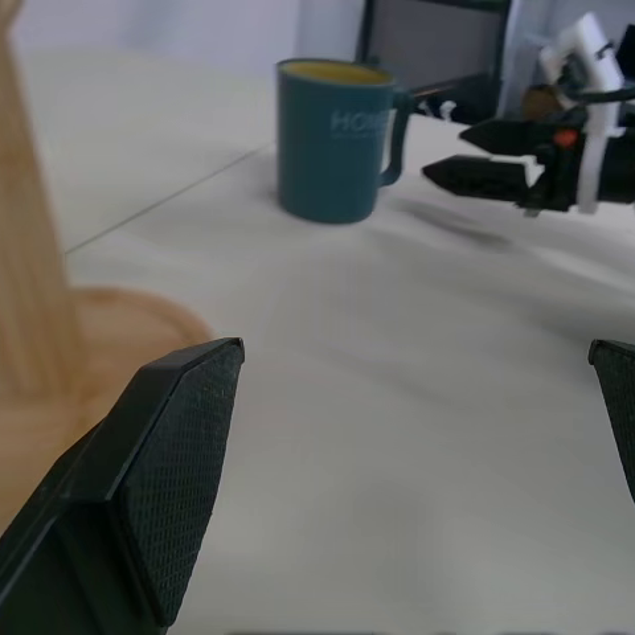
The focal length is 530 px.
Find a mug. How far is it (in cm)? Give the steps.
Location: (335, 139)
Opposite edges: (277, 141), (385, 141)
Apparent size = 385 − 277 = 108 px
Real size ≈ 7.5 cm
Depth = focal length × real size / apparent size = 530 × 7.5 / 108 = 36.8 cm
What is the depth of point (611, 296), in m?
0.348
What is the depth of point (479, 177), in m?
0.368
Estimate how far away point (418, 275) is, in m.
0.335
